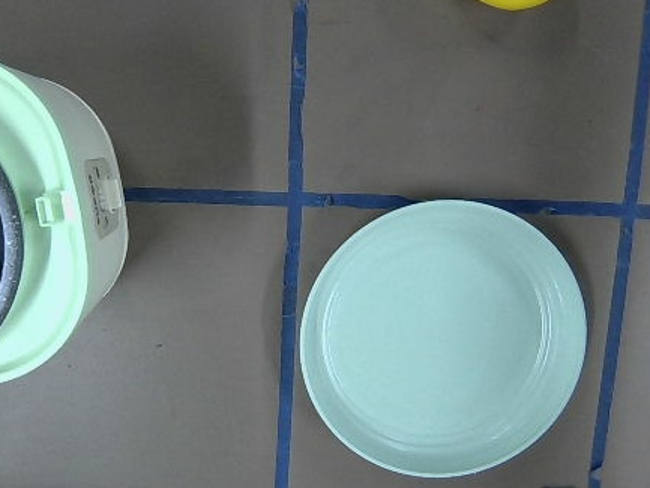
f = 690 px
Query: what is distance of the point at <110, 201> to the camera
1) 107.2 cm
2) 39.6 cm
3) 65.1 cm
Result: 2)
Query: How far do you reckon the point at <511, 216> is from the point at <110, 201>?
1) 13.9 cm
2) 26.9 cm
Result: 2)
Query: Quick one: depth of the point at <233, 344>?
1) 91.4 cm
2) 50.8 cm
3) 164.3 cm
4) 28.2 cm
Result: 2)
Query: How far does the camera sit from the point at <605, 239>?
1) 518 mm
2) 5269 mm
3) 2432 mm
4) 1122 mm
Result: 1)
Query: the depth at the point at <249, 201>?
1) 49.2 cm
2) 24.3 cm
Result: 1)
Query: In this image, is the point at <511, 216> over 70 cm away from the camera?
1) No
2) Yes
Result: 1)
